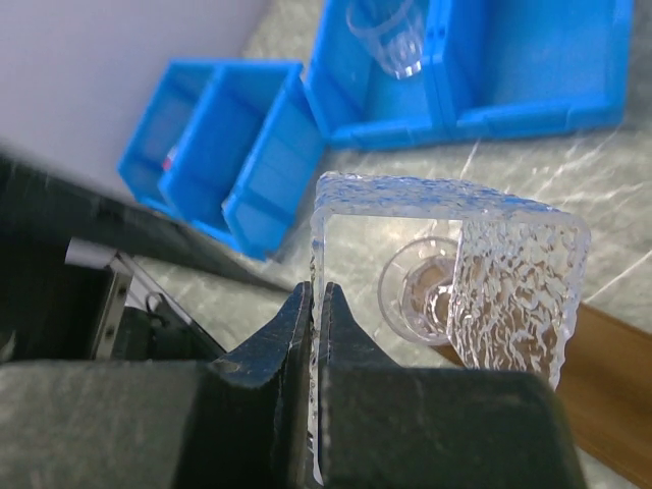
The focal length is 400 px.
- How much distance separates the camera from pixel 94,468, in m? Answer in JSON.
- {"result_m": 0.029}
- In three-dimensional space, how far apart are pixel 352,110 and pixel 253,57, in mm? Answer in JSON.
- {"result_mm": 312}
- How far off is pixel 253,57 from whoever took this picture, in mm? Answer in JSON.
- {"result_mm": 727}
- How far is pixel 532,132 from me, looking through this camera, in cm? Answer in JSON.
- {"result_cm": 39.0}
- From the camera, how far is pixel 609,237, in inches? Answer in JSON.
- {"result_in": 13.9}
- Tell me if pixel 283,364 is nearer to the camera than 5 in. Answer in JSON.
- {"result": true}
